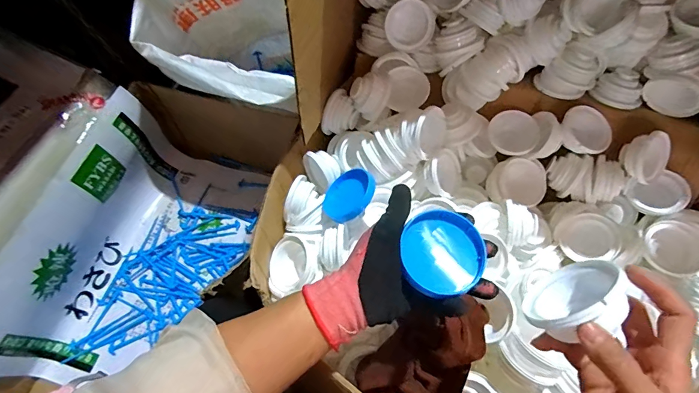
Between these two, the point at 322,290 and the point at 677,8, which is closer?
the point at 322,290

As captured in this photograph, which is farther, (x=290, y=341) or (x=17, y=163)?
(x=17, y=163)

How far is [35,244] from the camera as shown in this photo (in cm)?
64.5

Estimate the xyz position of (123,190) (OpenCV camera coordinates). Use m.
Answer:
(-0.484, -0.013, 0.815)

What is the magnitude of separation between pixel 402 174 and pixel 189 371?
1.180 feet

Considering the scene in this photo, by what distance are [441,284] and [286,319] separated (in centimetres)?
14.1

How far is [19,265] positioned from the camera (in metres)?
0.63

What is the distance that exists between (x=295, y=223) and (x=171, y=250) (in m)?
0.46

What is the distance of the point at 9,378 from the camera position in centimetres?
66.5

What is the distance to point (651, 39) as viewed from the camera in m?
0.54

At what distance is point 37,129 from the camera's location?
67.7cm

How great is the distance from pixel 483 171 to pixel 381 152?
0.18 meters

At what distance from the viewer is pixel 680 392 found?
245 mm

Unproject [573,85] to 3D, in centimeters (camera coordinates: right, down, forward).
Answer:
(33.4, -16.6, 56.8)

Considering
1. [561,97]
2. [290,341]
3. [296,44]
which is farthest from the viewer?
[561,97]

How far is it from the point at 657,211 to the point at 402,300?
44.7 cm

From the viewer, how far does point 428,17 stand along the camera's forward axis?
576 mm

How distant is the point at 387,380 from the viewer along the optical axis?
42.7 centimetres

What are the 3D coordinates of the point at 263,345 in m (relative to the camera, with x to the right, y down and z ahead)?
(-0.072, 0.126, 0.320)

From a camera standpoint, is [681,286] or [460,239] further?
[681,286]

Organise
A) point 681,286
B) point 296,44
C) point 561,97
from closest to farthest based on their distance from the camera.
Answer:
point 296,44
point 681,286
point 561,97

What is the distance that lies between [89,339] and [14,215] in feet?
0.96

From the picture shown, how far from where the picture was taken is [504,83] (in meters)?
0.56
